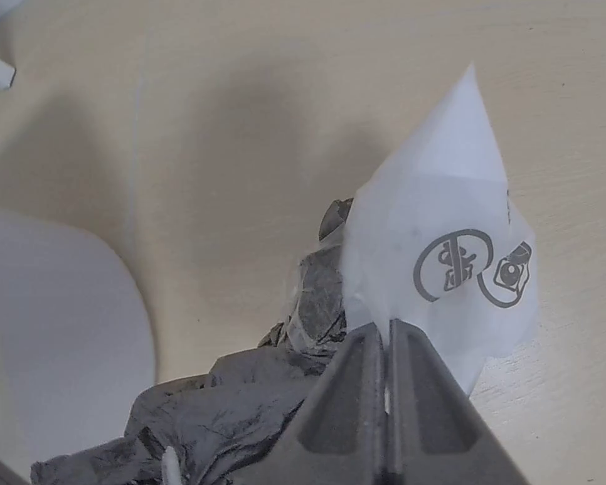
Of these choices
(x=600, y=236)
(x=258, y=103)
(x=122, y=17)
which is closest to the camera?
(x=600, y=236)

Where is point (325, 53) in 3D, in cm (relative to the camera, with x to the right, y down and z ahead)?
(1.2, -14.2, 22.1)

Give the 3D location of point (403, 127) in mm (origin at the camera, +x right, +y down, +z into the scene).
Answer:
(68, -77, 204)

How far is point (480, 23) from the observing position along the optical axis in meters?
0.186

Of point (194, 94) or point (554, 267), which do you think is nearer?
point (554, 267)

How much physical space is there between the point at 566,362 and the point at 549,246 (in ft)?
0.267

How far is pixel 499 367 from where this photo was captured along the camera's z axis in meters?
0.186

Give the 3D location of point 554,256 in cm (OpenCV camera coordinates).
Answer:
(16.2, 1.8, 17.5)

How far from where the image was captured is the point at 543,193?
6.98 inches

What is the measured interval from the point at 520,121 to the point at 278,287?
0.672 feet

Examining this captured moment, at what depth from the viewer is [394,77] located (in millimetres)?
206

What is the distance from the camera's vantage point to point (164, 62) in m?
0.264

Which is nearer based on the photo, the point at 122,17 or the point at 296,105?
the point at 296,105

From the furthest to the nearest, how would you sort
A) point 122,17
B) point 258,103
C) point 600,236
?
1. point 122,17
2. point 258,103
3. point 600,236

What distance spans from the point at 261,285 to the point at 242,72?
164 millimetres

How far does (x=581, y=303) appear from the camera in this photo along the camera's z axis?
0.556 ft

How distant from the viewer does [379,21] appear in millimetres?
209

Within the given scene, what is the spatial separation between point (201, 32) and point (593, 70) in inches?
13.41

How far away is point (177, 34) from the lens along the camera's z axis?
0.262m

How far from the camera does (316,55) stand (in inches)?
8.78

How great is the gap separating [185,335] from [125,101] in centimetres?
20.9

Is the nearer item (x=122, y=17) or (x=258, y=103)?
(x=258, y=103)

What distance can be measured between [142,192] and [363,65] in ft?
0.675
